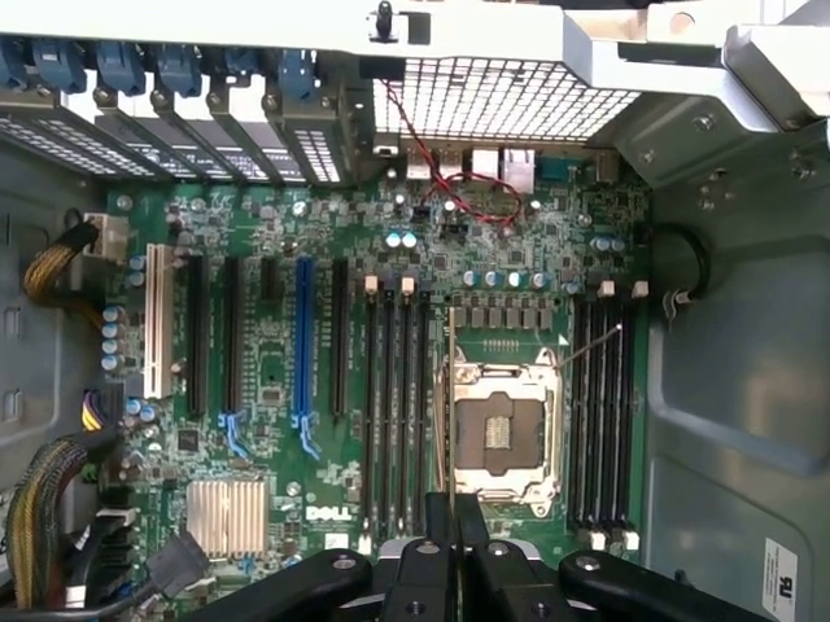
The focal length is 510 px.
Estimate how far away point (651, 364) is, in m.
0.31
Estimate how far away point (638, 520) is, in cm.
31.1
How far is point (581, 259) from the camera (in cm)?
30.9
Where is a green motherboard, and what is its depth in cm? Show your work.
Pixel: (289, 439)
Edges: (127, 399), (643, 371)
Size in the image = sqrt((643 - 127)^2 + (399 - 371)^2) = 517 px
Real size ≈ 30.7 cm
Depth = focal length * real size / size in the image = 510 * 30.7 / 517 = 30.3 cm
